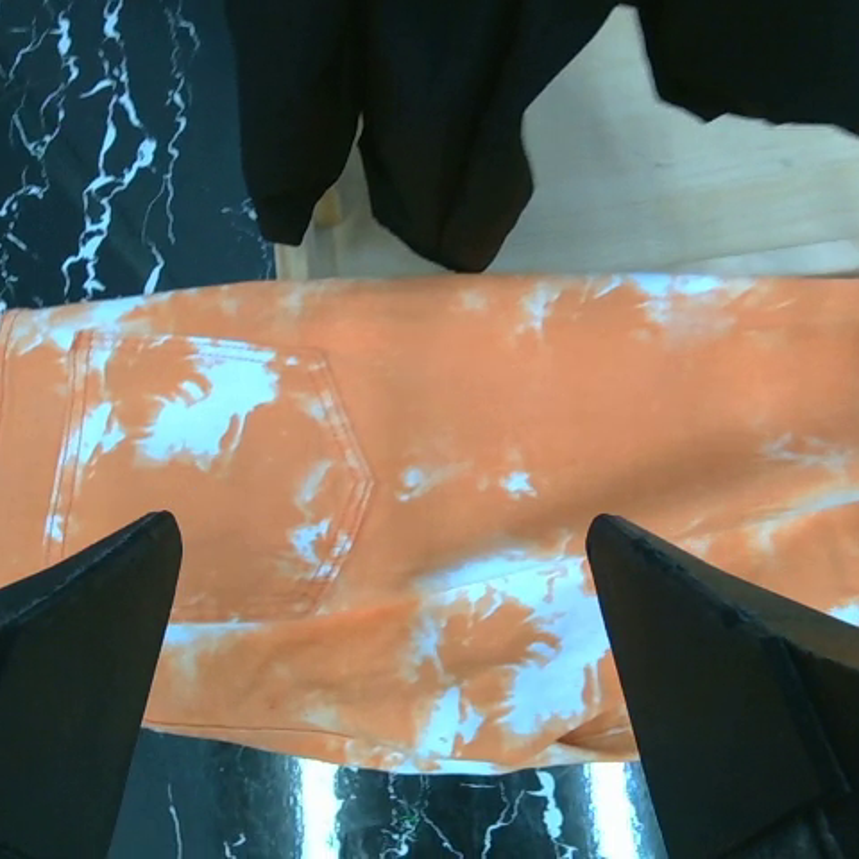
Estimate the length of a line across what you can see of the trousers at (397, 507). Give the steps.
Actual span ≈ 22.7 cm
Edge pixels: (397, 281), (397, 770)
Span in pixels = 770 - 281 = 489 px
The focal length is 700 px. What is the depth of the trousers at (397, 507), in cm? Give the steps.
Depth = focal length * actual span / span in pixels = 700 * 22.7 / 489 = 32.5 cm
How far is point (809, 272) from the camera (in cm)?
33.4
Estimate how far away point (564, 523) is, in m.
0.33
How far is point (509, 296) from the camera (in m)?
0.33
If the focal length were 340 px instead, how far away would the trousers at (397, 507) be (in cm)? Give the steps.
Depth = focal length * actual span / span in pixels = 340 * 22.7 / 489 = 15.8 cm
